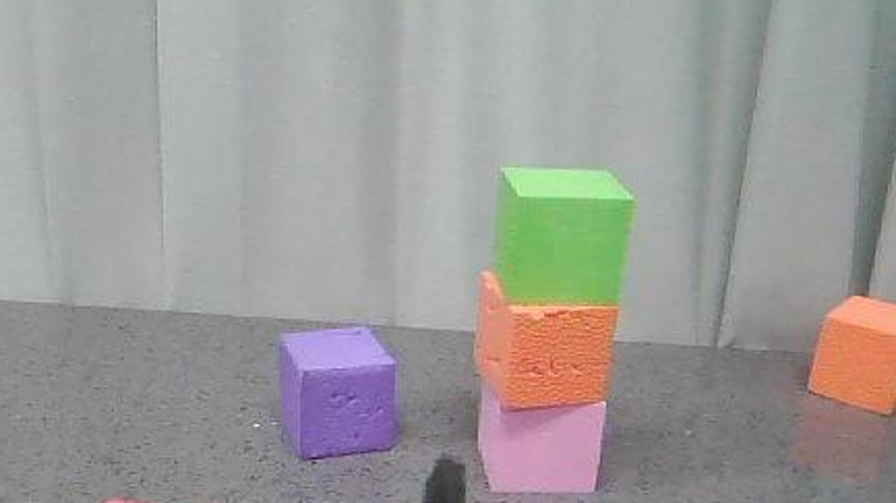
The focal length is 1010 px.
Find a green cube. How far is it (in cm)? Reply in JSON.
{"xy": [561, 230], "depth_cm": 52.5}
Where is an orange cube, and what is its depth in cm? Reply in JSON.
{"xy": [874, 344], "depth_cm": 70.3}
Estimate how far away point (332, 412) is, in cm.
60.4
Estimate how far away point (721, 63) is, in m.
0.736
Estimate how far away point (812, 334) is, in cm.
80.2
